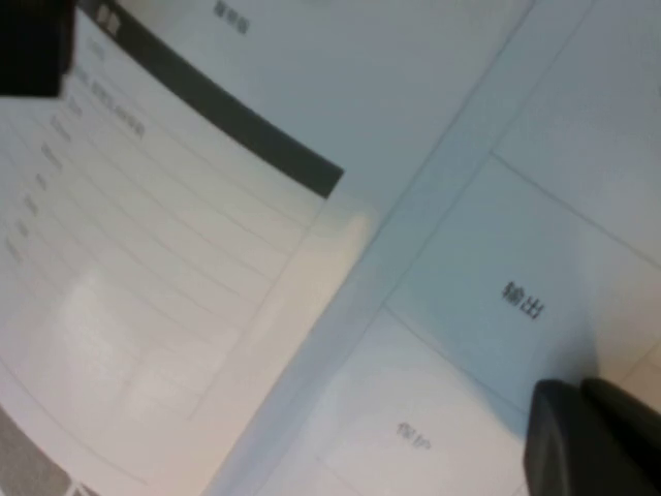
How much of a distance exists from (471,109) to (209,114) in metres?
0.066

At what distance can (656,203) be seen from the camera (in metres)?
0.111

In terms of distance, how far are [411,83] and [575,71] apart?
32 millimetres

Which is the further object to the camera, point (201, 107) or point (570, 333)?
point (201, 107)

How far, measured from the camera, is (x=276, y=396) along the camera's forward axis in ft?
0.524

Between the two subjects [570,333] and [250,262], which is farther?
[250,262]

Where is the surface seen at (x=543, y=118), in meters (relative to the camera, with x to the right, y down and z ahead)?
(0.041, -0.027, 0.119)

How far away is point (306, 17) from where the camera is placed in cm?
14.1

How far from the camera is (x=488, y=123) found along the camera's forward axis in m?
0.124

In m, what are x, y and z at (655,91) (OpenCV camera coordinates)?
(0.057, -0.030, 0.110)

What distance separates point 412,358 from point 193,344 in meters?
0.065

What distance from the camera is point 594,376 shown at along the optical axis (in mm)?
118

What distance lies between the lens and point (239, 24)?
0.150 m

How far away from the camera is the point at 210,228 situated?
6.36 inches

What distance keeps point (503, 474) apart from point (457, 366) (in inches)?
0.95

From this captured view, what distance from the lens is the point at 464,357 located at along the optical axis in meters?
0.129

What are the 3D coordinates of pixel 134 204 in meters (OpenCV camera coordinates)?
(-0.053, -0.016, 0.172)

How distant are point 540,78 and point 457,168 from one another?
2.3cm

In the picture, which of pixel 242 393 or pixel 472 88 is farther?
pixel 242 393

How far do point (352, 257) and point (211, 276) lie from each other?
0.138ft

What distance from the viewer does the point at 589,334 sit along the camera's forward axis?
118 millimetres
